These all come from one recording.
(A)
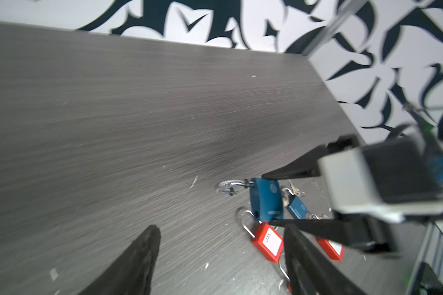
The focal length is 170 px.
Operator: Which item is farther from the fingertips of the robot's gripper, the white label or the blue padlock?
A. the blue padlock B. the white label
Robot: B. the white label
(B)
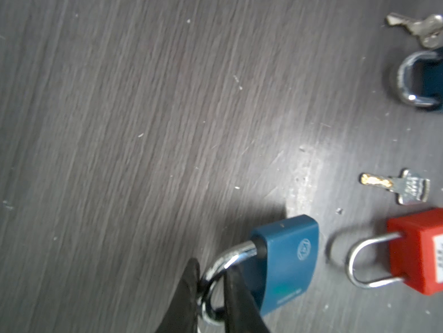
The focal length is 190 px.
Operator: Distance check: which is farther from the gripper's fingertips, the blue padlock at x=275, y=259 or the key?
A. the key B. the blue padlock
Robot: A. the key
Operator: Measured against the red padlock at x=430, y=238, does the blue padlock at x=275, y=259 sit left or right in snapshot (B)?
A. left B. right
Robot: A. left
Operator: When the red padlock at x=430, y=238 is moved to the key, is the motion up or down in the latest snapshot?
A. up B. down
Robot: A. up
